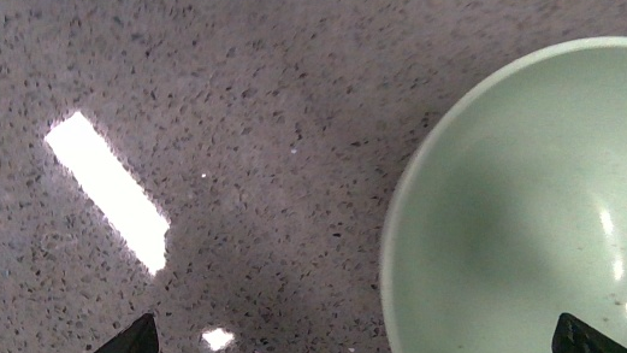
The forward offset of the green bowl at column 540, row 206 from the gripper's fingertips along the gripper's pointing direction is 8 cm.
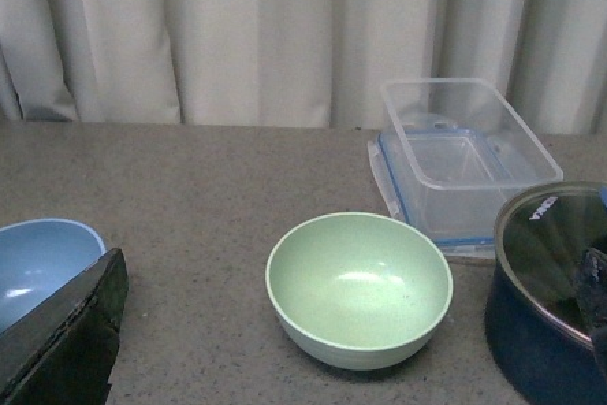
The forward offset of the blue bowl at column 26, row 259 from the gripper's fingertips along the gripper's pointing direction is 25 cm.
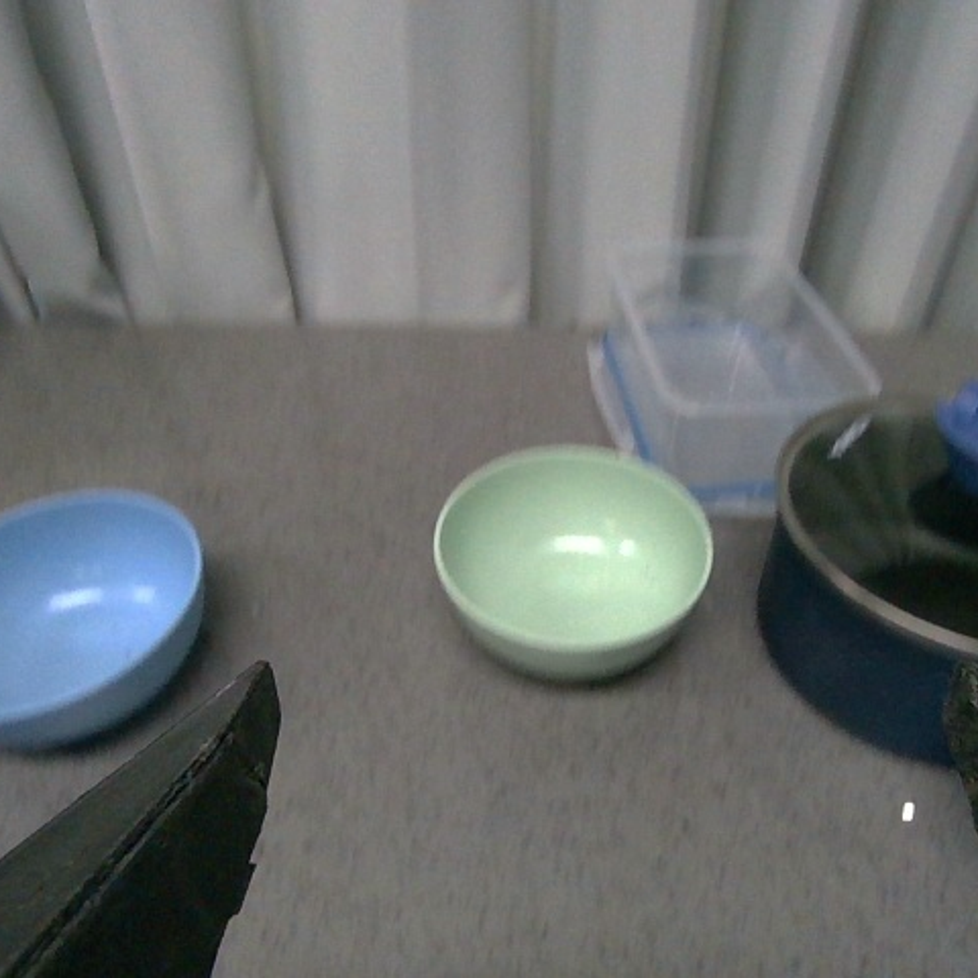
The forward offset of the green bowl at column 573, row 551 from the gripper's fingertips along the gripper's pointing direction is 29 cm.
